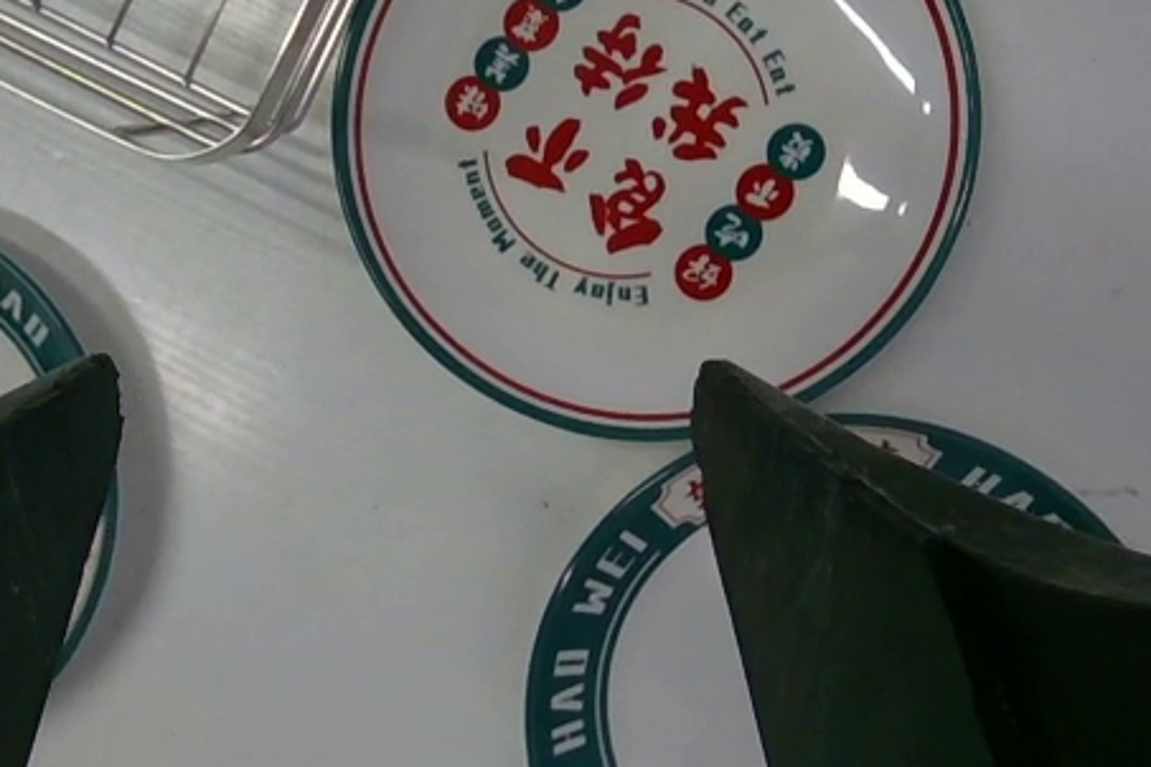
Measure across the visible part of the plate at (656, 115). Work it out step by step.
True size: about 20.1 cm
Opposite edges: (346, 214), (964, 21)
Size in the image = sqrt((964 - 346)^2 + (214 - 21)^2) = 647 px
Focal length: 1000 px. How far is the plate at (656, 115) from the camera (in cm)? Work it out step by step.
Distance = focal length * true size / size in the image = 1000 * 20.1 / 647 = 31.1 cm
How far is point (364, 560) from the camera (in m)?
0.35
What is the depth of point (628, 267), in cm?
33.3
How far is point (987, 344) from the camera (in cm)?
32.3
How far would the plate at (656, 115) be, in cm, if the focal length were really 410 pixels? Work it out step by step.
Distance = focal length * true size / size in the image = 410 * 20.1 / 647 = 12.7 cm
